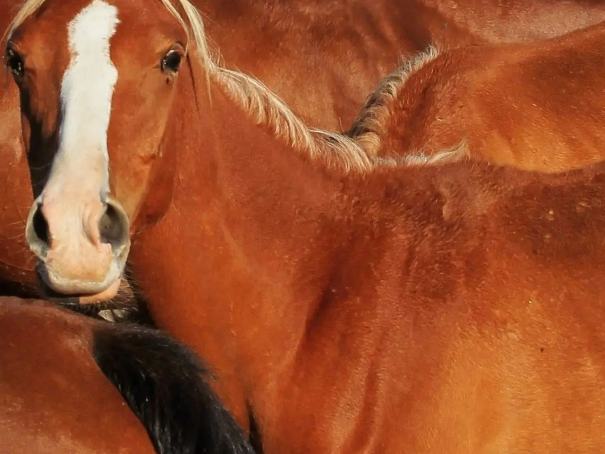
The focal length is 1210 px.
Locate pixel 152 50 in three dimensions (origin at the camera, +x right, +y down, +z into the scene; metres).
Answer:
(-0.34, -0.40, 2.72)

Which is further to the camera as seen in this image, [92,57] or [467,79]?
[467,79]

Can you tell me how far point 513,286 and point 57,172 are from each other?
1.14 m

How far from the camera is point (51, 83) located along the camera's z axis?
106 inches

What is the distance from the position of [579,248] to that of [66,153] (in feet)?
4.22

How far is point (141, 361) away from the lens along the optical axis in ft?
7.25

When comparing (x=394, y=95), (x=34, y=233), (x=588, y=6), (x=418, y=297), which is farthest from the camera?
(x=588, y=6)

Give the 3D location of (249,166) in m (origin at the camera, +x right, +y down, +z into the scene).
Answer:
(-0.13, -0.15, 3.05)

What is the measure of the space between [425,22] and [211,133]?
2774 millimetres

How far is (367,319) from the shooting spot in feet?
9.40

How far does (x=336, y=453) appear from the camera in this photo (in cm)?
277

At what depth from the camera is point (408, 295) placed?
2.90 metres

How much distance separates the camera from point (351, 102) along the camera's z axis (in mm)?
5485

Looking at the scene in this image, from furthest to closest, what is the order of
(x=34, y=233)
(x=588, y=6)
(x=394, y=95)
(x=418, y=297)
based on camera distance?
(x=588, y=6)
(x=394, y=95)
(x=418, y=297)
(x=34, y=233)

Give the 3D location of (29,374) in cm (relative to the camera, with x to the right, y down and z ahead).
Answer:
(-48, 26, 208)

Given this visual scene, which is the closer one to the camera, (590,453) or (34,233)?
(34,233)

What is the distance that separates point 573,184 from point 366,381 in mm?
790

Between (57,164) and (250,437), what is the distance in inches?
32.7

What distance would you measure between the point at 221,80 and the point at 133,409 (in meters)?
1.19

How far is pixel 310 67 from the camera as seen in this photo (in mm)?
5490

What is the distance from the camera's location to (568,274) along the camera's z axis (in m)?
2.98

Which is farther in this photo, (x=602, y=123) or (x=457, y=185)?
(x=602, y=123)

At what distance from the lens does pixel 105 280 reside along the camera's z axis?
244 cm
